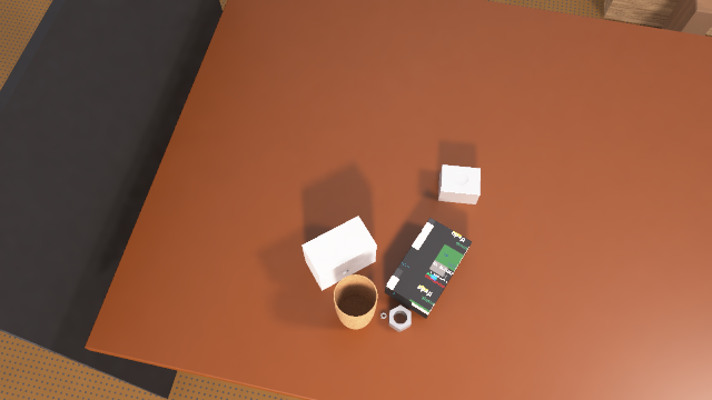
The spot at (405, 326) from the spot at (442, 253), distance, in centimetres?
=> 15
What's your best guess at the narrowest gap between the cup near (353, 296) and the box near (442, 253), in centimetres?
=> 3
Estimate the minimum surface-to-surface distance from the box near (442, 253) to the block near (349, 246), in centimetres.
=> 5
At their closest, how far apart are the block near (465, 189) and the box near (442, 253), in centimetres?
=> 6
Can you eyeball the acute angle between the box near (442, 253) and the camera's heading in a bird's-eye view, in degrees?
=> 33
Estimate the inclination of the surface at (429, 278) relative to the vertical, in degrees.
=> 90
